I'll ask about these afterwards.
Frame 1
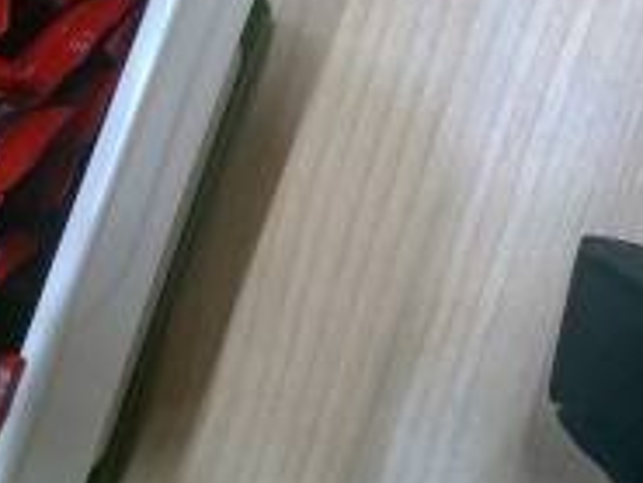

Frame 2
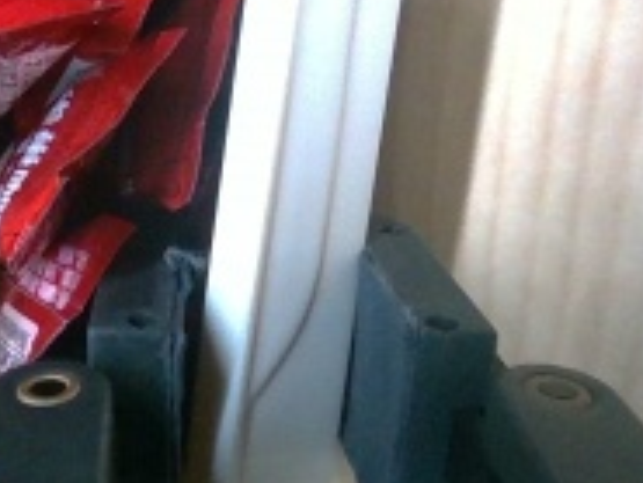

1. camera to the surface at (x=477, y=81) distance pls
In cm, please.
About 13.4cm
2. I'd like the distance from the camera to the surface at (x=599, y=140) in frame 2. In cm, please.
About 11.9cm
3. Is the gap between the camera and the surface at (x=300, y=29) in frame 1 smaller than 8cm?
No
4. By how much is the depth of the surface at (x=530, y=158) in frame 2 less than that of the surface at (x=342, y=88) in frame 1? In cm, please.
5.5cm
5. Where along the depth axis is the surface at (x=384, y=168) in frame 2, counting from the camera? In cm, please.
About 14.6cm
